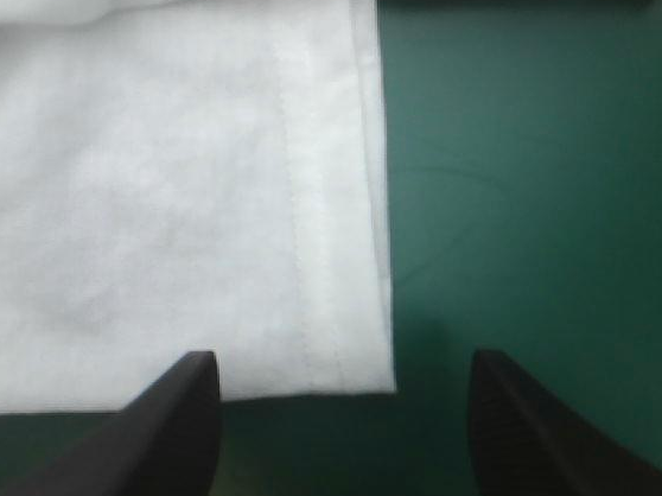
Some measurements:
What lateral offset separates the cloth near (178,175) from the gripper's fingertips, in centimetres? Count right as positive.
-3.9
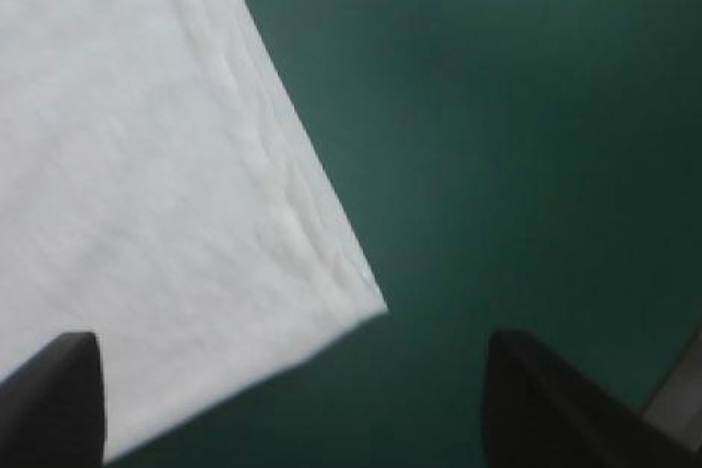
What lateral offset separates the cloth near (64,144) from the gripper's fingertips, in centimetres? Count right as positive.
-8.7
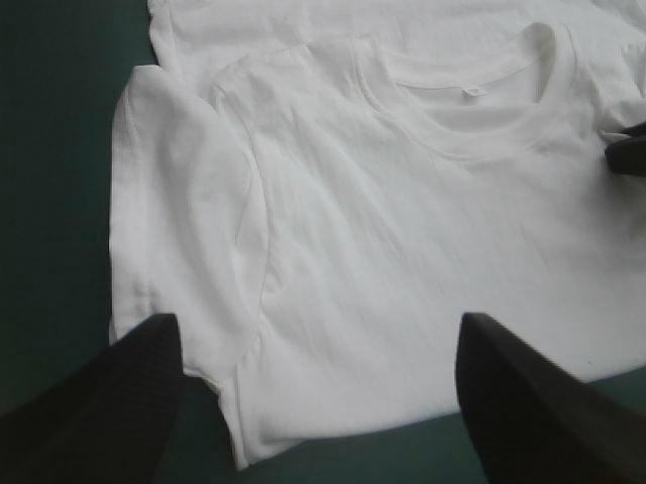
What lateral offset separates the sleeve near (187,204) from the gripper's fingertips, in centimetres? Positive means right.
-7.8
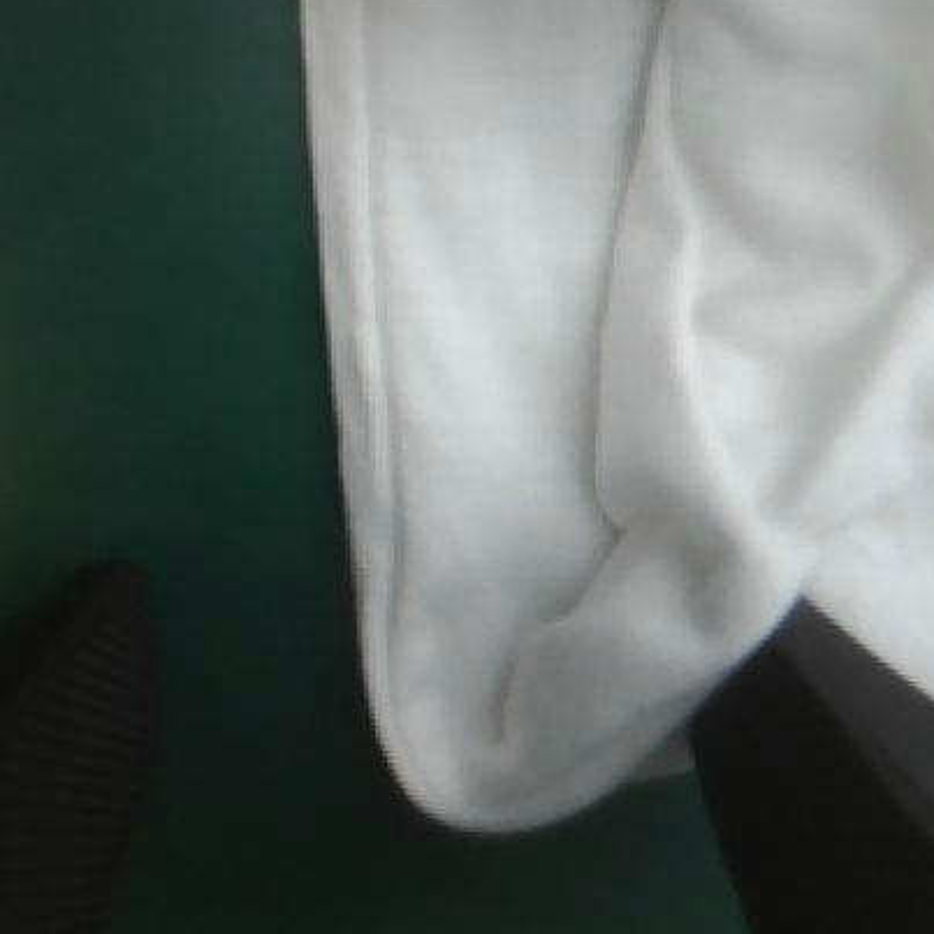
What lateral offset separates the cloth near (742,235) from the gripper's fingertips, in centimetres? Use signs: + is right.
+3.0
